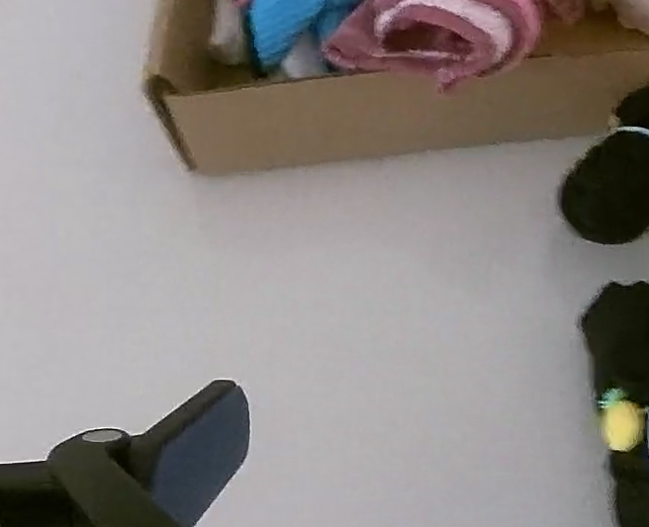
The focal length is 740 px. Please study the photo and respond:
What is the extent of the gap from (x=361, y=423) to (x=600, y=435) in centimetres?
7.4

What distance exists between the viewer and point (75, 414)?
243 mm

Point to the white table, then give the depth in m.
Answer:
(60, 250), 0.284 m

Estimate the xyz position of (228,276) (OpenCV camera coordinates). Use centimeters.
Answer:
(-3.5, 0.5, 26.6)

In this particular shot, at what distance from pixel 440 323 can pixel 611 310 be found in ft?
0.191

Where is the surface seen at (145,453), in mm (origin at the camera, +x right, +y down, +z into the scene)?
(-27, 28, 106)

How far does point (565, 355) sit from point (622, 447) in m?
0.048

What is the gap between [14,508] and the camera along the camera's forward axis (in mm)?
88

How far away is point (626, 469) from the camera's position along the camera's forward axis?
0.598 ft

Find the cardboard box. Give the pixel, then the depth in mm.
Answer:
[417, 141], 277 mm

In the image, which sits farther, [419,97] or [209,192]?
[209,192]

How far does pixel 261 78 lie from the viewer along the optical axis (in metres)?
0.295

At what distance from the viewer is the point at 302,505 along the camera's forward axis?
0.215 m

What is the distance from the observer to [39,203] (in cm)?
30.1

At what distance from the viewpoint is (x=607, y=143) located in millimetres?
230

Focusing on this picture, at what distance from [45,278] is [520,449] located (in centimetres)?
18.7

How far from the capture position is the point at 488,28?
0.701 ft

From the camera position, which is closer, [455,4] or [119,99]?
[455,4]

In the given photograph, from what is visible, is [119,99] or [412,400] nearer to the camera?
[412,400]
